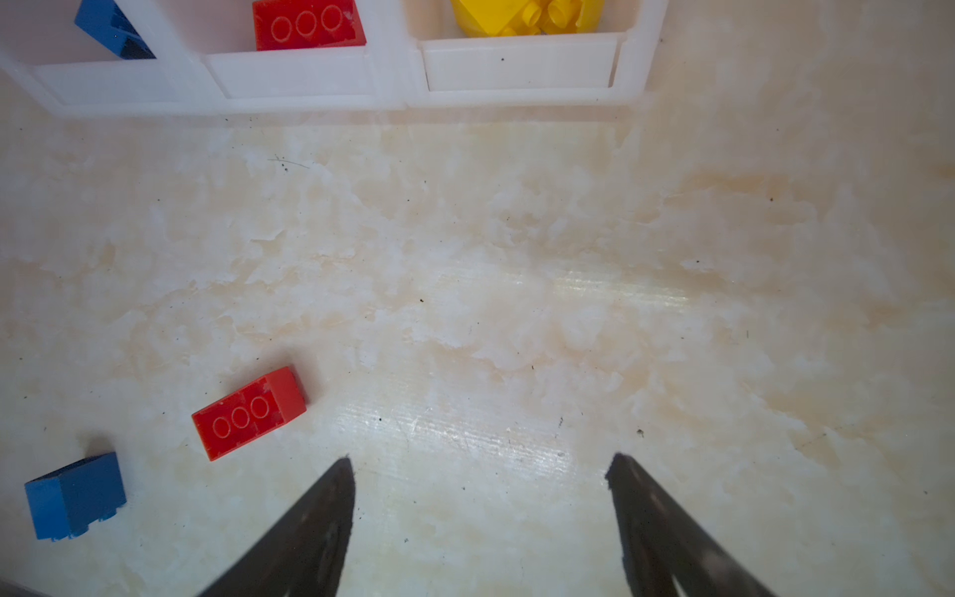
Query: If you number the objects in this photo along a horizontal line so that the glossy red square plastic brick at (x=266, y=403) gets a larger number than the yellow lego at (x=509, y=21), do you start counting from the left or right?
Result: Right
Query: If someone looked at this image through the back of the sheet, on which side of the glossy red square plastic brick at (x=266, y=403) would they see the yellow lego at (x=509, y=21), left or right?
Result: Left
